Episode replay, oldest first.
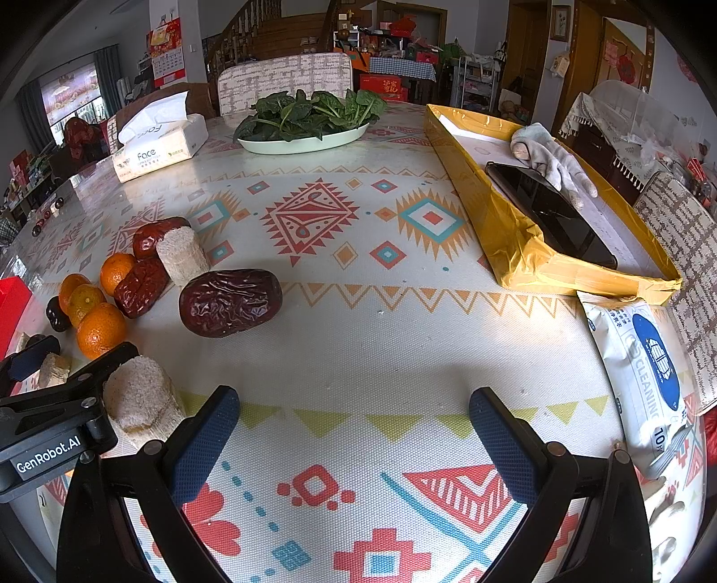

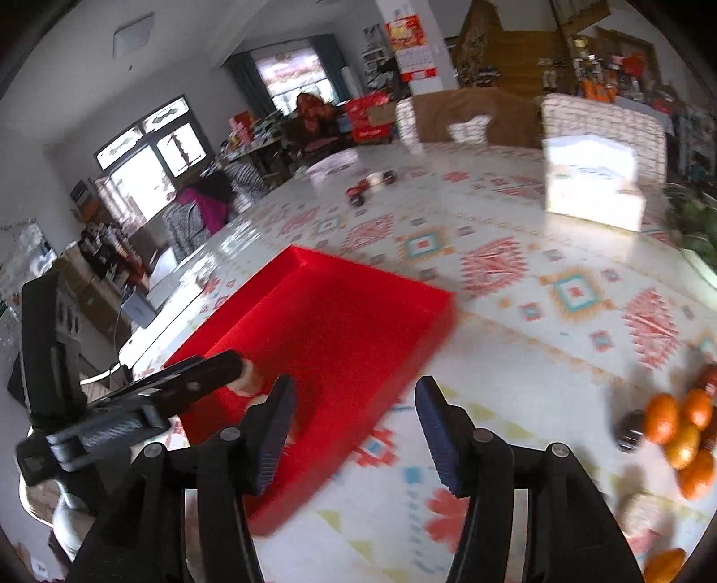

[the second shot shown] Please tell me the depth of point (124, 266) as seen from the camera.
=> 257.0 cm
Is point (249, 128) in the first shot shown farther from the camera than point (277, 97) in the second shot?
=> no
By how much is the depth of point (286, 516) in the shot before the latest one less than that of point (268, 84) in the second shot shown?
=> 388.9 cm
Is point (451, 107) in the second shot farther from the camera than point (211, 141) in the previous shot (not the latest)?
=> yes
